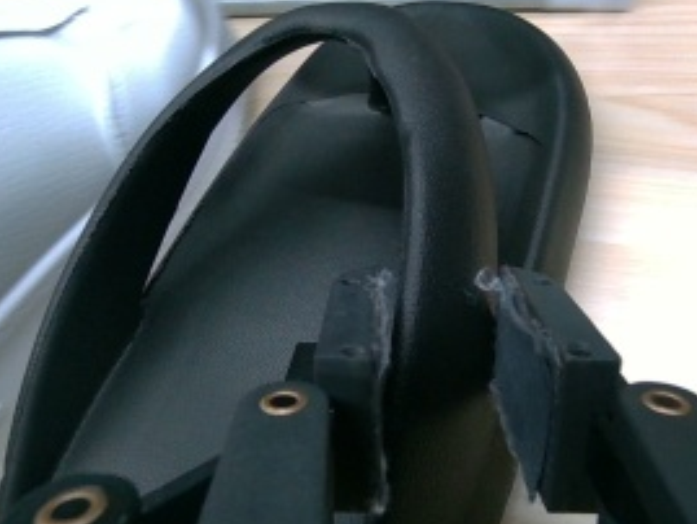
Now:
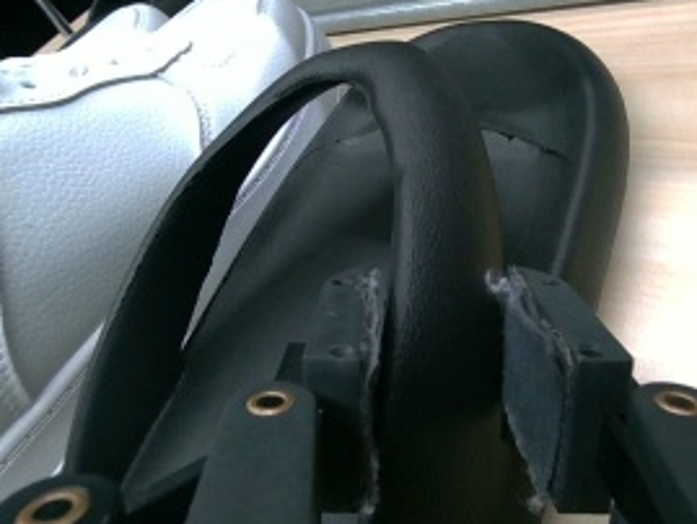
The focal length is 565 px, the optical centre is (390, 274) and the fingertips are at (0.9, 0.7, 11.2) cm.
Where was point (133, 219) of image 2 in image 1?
[42, 185]
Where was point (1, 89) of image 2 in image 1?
out of view
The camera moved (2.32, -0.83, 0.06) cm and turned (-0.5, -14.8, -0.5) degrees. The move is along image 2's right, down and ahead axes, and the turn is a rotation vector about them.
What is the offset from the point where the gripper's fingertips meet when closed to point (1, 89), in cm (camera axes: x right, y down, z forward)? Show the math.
Same point in image 1: out of view, so can't triangulate
Depth ~ 15.4 cm
Right of the camera = (x - centre x) * depth / focal length = (1 - 390) * 15.4 / 565 = -10.6 cm
Down from the camera = (y - centre y) * depth / focal length = (89 - 274) * 15.4 / 565 = -5.0 cm
Offset = (right, down, depth) - fingertips = (-10.6, -5.0, 15.4) - (0.9, 0.7, 11.2) = (-11.5, -5.7, 4.2) cm
Between the fingers? no
